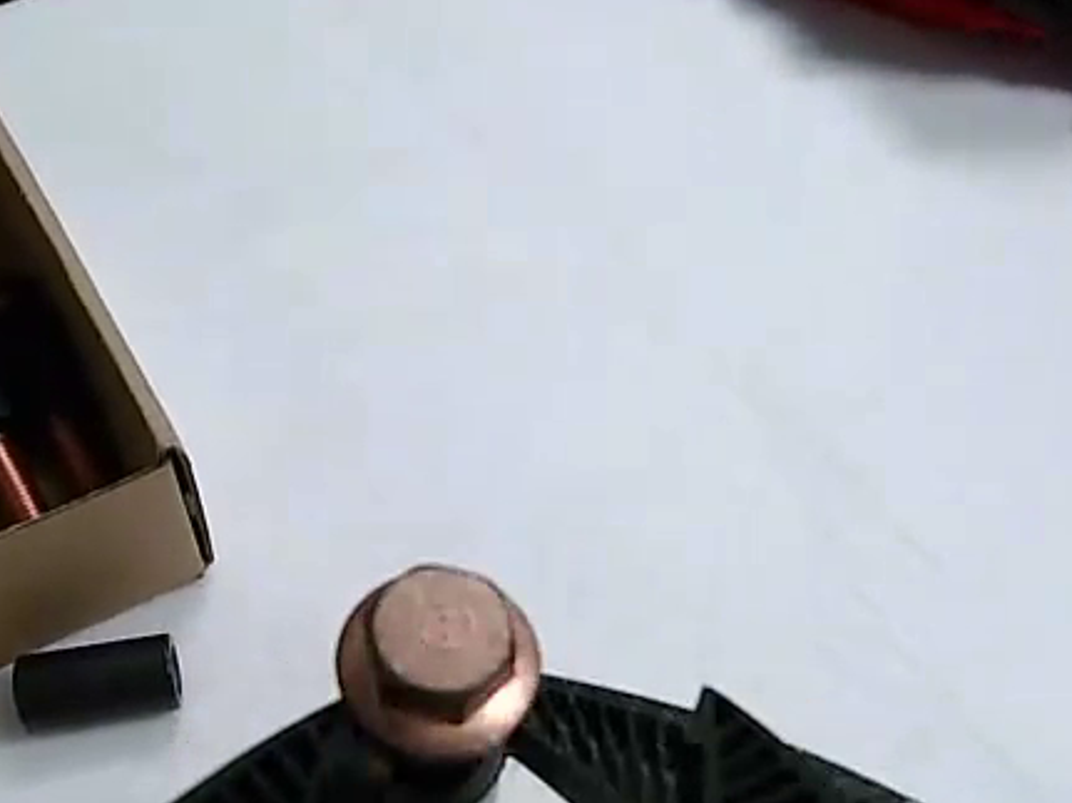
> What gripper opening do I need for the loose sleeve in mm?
19 mm
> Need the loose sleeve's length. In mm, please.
38 mm
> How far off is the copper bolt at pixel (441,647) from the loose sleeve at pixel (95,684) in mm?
170 mm
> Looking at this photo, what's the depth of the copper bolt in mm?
113 mm
